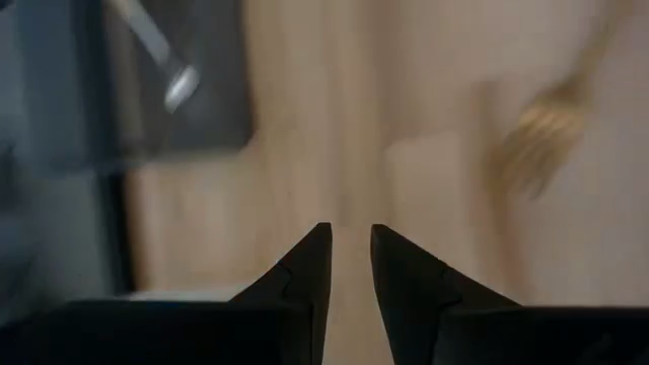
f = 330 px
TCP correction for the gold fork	Right by 9.7 cm; up by 1.4 cm
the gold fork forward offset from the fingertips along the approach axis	6.9 cm
